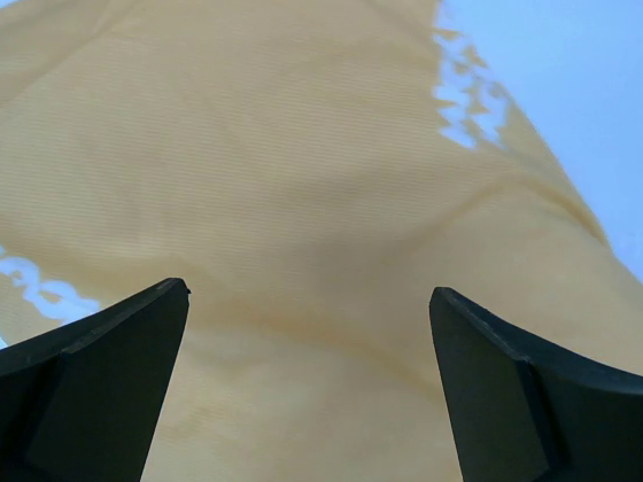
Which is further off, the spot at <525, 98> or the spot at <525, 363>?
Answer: the spot at <525, 98>
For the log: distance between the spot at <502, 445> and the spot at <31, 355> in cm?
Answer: 9.2 centimetres
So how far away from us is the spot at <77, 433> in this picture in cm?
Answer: 8.7 centimetres
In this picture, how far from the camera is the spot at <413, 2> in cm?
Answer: 37.6 centimetres
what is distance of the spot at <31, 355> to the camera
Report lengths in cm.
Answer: 8.4 centimetres
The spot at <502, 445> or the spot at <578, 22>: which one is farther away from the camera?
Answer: the spot at <578, 22>
